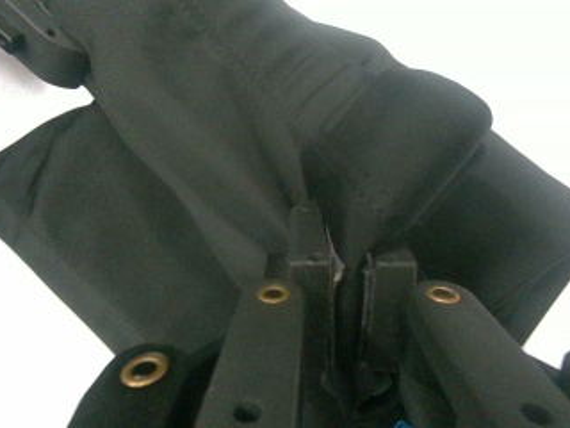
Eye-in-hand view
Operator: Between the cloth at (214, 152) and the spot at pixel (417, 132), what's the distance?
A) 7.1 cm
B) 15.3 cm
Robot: A)
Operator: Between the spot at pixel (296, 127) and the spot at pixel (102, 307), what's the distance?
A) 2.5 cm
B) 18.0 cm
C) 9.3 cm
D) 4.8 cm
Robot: C)
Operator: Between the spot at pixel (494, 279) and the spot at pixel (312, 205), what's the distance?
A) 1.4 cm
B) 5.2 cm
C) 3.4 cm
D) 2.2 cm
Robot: B)
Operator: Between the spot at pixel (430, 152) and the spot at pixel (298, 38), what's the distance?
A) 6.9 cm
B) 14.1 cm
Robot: A)
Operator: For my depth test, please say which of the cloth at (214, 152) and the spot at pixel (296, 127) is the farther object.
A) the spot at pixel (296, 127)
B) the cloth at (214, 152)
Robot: B)
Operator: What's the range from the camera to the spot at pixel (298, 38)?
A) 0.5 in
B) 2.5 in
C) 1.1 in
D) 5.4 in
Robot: D)
